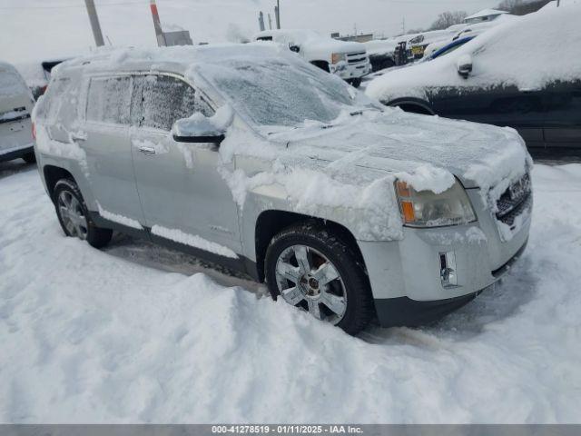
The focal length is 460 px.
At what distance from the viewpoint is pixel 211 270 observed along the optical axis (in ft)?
13.0

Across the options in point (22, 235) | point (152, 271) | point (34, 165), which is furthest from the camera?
point (34, 165)

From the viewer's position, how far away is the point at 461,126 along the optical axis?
129 inches

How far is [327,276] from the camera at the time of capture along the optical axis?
276cm

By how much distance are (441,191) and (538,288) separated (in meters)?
1.32

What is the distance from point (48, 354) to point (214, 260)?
1.22 metres

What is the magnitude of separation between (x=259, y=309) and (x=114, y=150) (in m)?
1.83

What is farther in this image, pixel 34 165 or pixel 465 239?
pixel 34 165

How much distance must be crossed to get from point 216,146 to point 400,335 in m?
1.72

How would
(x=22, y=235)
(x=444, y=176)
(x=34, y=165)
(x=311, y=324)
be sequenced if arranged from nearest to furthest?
(x=444, y=176) < (x=311, y=324) < (x=22, y=235) < (x=34, y=165)

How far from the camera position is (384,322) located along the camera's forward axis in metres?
2.62

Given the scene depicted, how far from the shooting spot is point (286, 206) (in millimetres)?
2744

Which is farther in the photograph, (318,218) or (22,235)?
(22,235)

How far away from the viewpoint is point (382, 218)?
7.88ft

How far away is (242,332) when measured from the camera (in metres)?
2.84

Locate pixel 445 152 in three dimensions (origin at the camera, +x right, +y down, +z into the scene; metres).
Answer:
(0.93, -0.39, 2.72)

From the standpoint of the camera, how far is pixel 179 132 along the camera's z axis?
9.38 feet

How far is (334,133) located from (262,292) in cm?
133

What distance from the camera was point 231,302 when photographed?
3.05 m

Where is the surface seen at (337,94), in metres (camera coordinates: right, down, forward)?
(0.41, -1.08, 4.01)

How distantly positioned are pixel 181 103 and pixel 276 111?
71cm

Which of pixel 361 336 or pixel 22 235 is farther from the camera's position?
pixel 22 235

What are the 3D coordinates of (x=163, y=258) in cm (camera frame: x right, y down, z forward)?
(-120, 38, 431)
